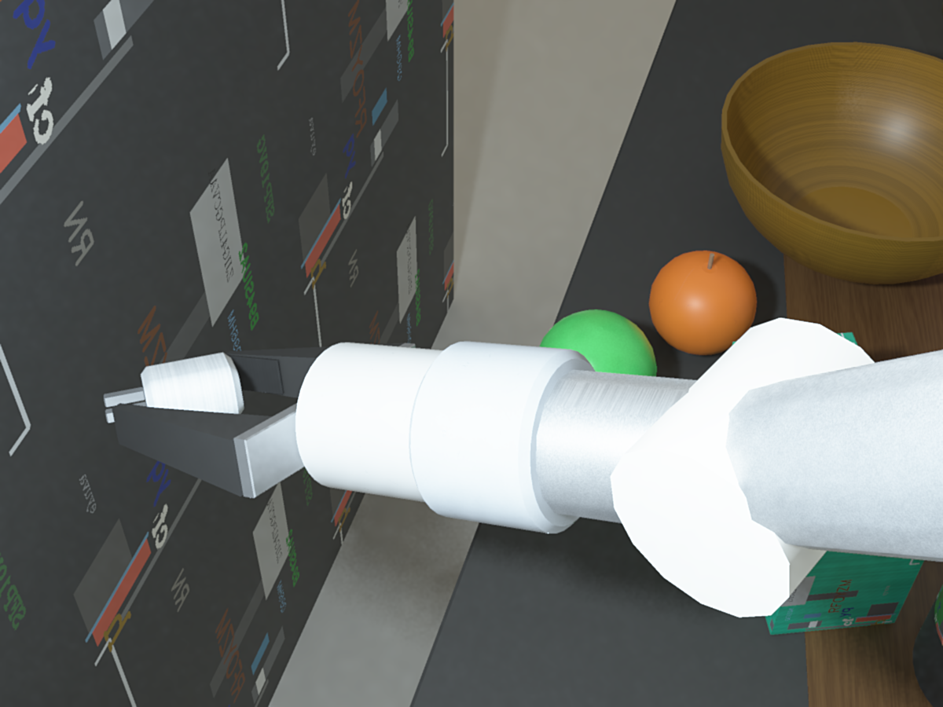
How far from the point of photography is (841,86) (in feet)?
2.85

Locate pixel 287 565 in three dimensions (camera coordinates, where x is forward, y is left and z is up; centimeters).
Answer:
(125.3, 17.4, -20.1)

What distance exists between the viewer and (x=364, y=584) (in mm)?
1397

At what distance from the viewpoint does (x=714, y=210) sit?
2.828 ft

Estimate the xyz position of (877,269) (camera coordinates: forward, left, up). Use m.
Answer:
(0.755, -0.231, 0.048)

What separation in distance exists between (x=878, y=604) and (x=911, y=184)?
33.5 centimetres

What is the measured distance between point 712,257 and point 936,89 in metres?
0.23

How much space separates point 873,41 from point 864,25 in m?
0.02

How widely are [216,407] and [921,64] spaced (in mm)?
532

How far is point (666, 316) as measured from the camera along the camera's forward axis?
29.49 inches

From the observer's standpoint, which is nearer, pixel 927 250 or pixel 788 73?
pixel 927 250

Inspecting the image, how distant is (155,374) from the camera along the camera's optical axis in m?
0.56

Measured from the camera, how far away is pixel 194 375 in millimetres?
560

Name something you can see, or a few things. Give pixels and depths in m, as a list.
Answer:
- plug (186,386): 0.556 m

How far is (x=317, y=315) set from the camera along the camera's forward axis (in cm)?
116.5

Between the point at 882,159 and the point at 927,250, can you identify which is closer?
the point at 927,250

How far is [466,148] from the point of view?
6.171 feet

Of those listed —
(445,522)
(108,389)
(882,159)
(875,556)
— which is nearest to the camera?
(875,556)
